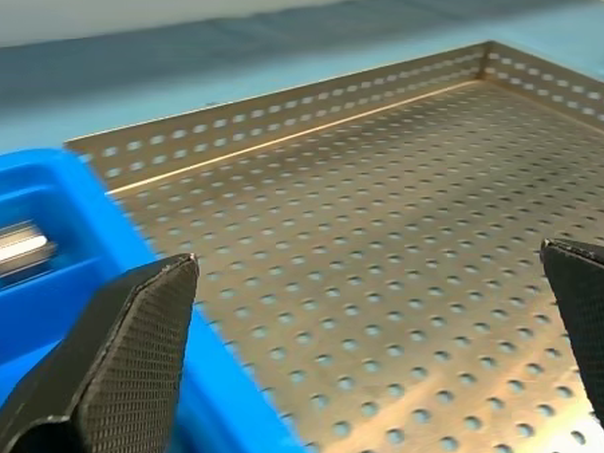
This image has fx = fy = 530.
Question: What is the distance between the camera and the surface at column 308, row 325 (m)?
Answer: Maybe 0.256 metres.

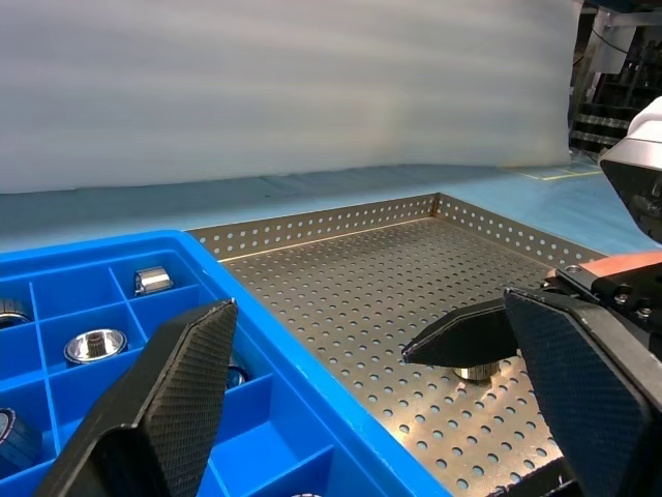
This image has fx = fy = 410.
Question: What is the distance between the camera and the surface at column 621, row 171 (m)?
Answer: Maybe 0.139 metres.

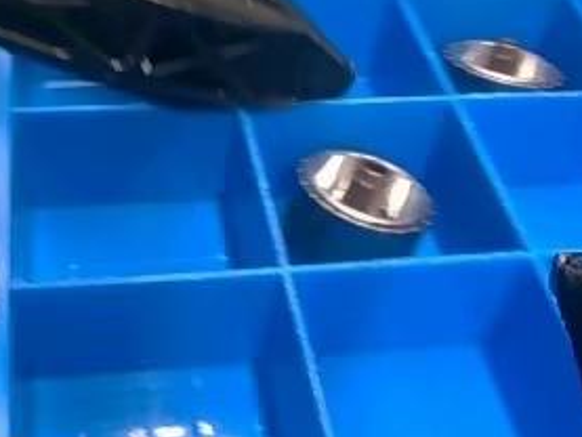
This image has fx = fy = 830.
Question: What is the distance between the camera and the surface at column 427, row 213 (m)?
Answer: Maybe 0.211 metres.

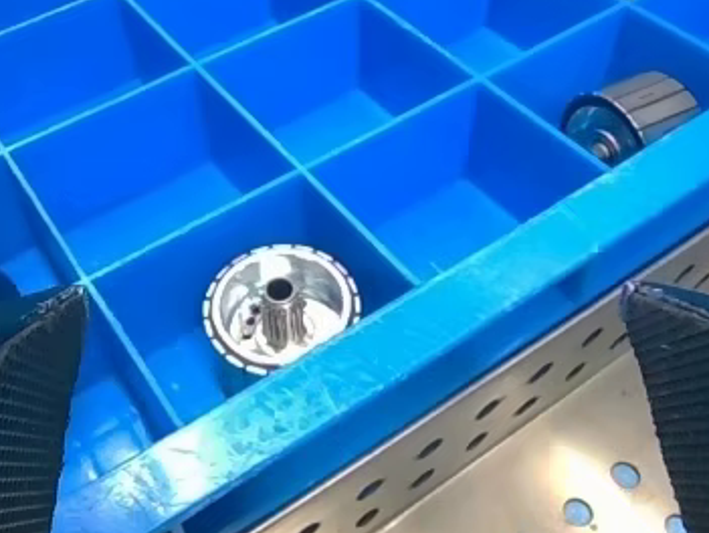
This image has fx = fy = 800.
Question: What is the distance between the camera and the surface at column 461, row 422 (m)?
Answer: Maybe 0.169 metres.

